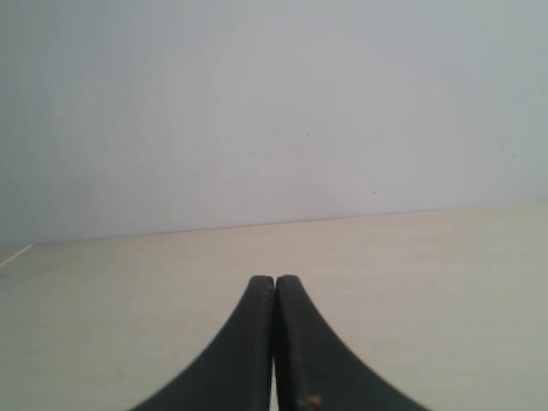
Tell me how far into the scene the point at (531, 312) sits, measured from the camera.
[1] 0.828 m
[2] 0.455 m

2

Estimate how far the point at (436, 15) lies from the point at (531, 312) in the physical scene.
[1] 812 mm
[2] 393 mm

2

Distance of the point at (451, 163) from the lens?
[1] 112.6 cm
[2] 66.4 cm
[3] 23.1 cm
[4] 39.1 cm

2

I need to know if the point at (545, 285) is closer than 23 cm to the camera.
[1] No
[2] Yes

1

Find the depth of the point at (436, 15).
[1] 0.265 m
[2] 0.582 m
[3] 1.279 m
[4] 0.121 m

2

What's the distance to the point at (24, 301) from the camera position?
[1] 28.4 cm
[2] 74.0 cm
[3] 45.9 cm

2

